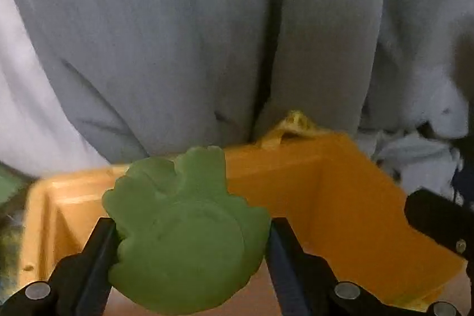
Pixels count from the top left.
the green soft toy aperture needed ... 4.8 centimeters
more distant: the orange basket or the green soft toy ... The orange basket
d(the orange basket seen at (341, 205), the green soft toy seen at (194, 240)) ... 25.2 centimeters
